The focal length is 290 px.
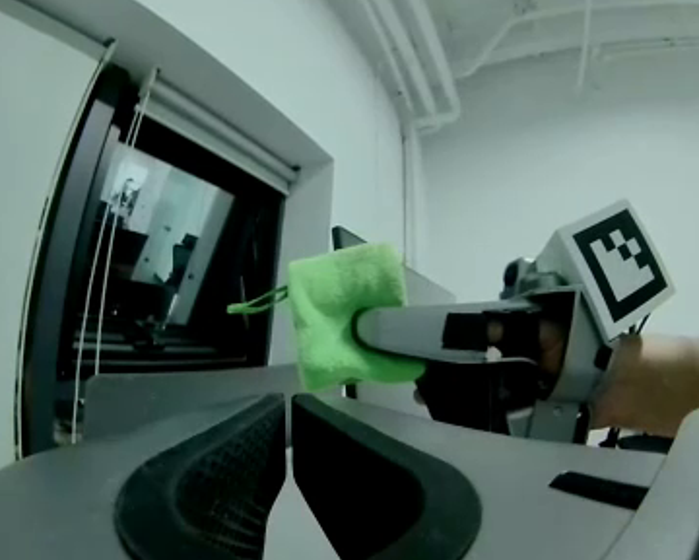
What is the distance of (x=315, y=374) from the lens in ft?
0.600

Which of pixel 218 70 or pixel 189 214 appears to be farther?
pixel 189 214

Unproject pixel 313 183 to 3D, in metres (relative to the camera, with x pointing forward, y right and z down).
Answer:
(1.167, -0.140, -0.398)

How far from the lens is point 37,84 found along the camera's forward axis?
12.38 inches

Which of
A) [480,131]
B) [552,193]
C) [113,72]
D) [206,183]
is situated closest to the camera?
[113,72]

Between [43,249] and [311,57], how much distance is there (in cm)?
120.3

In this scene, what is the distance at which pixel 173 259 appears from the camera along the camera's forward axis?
904 mm

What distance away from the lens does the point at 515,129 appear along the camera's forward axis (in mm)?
2189

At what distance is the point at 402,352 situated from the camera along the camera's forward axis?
179mm

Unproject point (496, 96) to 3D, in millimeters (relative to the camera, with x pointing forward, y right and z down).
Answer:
(2276, 1368, -1562)

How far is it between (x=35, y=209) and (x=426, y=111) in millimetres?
2507

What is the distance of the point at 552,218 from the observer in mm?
2021

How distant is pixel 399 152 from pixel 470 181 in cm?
64.5

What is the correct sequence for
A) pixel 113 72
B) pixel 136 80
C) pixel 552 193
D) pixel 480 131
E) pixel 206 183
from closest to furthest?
pixel 113 72, pixel 136 80, pixel 206 183, pixel 552 193, pixel 480 131

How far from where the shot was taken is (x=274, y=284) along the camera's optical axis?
1.158 m

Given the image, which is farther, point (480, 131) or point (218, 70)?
point (480, 131)

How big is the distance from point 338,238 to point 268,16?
3.541 feet

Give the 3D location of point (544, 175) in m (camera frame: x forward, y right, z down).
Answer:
(2.069, 1.532, -0.750)

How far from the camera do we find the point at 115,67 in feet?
1.695

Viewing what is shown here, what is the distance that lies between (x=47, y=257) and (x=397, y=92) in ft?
7.822

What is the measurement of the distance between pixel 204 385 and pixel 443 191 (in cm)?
231.2

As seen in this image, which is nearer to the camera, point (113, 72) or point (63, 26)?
point (63, 26)

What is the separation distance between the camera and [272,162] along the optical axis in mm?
1077
